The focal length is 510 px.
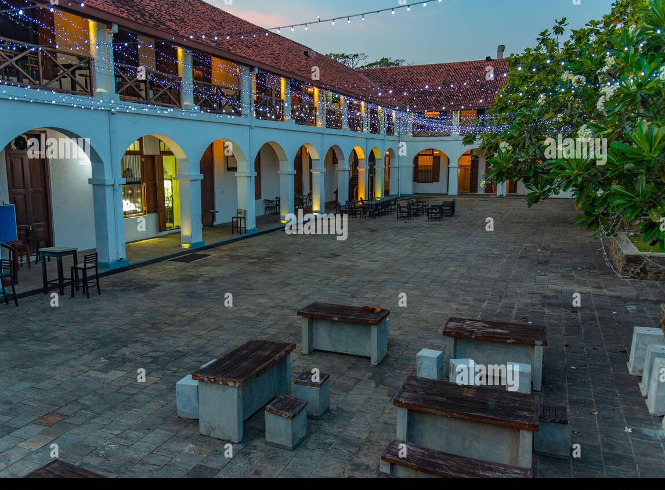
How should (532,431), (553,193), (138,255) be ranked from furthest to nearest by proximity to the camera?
(138,255) > (553,193) > (532,431)

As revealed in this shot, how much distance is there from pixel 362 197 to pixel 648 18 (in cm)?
2251

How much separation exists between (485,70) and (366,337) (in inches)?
1198

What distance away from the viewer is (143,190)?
51.2 ft

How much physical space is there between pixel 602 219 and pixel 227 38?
13.7 meters

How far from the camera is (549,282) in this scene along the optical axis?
36.9 ft

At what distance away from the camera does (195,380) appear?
5.14 meters

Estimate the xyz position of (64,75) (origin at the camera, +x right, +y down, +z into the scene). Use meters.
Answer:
(-5.69, -3.60, 10.64)

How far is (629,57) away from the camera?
17.4 feet

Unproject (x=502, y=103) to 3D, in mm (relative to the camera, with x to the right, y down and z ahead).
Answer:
(5925, -4942, 17987)

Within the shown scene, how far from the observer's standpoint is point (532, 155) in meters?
7.13

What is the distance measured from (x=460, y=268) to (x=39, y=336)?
9241mm

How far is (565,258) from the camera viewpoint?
13.9 m

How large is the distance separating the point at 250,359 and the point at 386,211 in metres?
19.8

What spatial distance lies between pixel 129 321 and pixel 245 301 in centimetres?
216

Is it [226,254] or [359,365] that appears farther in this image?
[226,254]

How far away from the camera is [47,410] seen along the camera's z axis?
5.31 meters

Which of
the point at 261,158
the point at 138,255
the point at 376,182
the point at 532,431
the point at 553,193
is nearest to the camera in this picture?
the point at 532,431

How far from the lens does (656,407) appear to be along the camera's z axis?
17.7 feet

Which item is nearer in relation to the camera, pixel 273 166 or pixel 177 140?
pixel 177 140

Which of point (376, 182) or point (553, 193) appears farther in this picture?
point (376, 182)

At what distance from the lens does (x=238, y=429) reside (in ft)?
15.7

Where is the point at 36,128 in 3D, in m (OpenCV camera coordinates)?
(-5.80, -2.29, 9.81)
